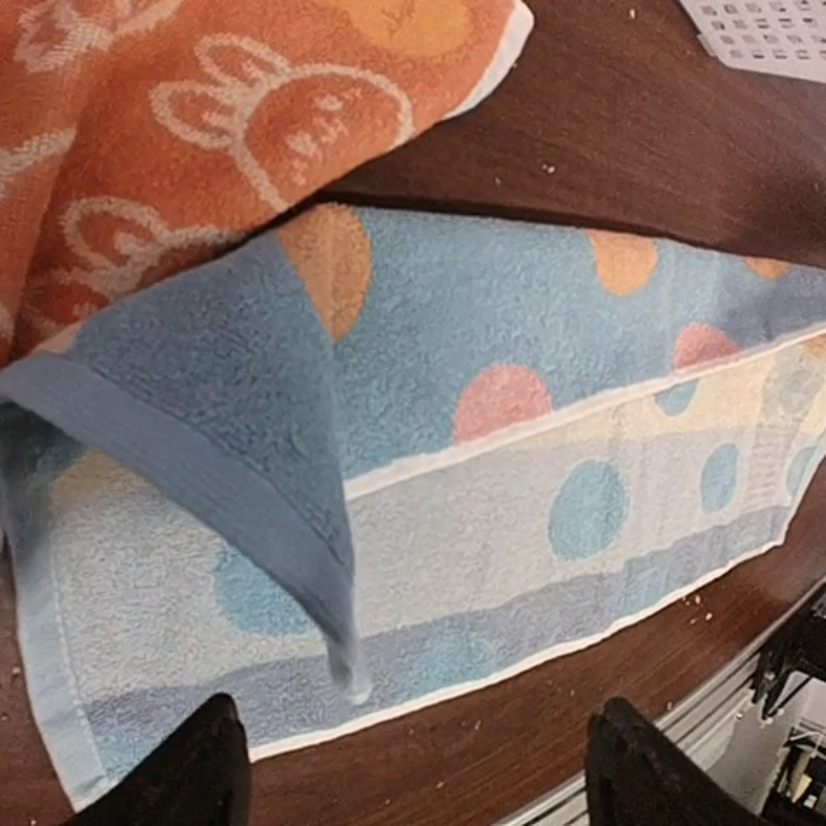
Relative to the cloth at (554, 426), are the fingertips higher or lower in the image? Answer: Lower
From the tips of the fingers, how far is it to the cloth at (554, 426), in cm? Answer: About 14.1 cm
